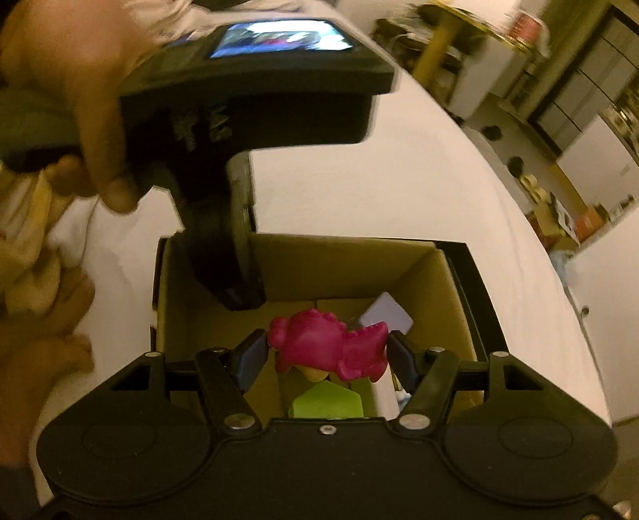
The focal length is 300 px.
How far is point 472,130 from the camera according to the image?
5.165ft

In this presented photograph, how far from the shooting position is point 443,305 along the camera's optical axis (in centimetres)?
22.2

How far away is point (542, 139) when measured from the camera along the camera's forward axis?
2.132 m

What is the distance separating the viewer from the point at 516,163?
59.16 inches

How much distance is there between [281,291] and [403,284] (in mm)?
109

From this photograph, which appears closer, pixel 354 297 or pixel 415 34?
pixel 354 297

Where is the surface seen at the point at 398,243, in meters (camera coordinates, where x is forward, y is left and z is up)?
(0.219, -0.052, 0.017)

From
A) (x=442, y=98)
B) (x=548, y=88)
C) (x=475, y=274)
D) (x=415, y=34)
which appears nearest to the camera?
(x=475, y=274)

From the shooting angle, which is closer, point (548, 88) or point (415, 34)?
point (415, 34)

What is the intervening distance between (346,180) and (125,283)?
0.982ft

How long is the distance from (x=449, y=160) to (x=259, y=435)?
0.553 m

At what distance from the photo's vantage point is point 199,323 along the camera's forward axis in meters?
0.232

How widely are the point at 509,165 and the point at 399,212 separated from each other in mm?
1619

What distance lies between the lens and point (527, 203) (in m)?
1.336

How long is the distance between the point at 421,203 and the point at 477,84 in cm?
153.1

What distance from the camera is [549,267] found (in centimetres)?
43.9

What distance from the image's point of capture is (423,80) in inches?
35.97

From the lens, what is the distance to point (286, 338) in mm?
128

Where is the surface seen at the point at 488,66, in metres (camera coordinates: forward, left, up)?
(1.212, -0.890, 1.116)

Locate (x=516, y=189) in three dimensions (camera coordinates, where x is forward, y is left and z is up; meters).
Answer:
(1.370, -1.031, 0.423)

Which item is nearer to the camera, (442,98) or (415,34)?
(415,34)

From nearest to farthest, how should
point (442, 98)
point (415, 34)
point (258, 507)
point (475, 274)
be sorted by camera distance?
point (258, 507) < point (475, 274) < point (415, 34) < point (442, 98)

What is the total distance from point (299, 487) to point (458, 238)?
0.412 metres
